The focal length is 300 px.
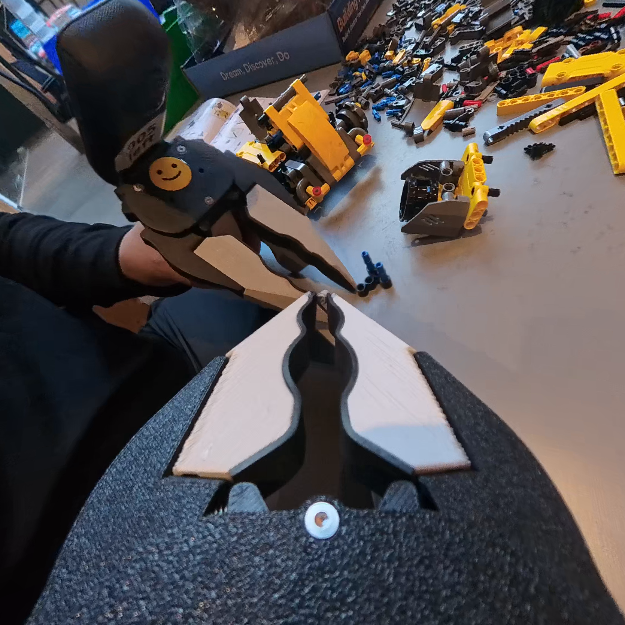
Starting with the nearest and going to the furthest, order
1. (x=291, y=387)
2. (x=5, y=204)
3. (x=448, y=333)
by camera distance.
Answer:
(x=291, y=387) → (x=448, y=333) → (x=5, y=204)

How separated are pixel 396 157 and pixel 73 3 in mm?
6981

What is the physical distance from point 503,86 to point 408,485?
13.15 inches

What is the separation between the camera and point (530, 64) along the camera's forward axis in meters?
0.259

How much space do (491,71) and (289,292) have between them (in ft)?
0.854

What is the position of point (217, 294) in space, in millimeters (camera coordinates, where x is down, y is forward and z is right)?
(-24, 460, -142)

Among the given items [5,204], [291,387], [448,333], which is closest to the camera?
[291,387]

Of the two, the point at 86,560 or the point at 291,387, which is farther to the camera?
the point at 291,387

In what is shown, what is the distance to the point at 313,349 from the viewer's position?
22.5 centimetres

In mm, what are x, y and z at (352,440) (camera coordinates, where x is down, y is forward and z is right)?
(30, 69, 9)

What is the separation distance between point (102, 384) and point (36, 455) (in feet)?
0.237

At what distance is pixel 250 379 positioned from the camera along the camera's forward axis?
0.086m

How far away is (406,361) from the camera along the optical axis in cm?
9.2

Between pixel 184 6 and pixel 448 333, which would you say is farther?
pixel 184 6

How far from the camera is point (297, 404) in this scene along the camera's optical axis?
78mm

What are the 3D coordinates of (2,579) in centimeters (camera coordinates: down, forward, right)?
(16.9, 18.9, -19.4)

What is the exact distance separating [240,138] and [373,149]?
0.226 metres

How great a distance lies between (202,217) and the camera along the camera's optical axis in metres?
0.202

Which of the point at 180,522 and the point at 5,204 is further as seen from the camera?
the point at 5,204

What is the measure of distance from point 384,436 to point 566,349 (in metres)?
0.138

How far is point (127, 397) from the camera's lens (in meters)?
0.295

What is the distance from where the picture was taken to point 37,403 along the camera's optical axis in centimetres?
24.6

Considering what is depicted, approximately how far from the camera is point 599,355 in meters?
0.140
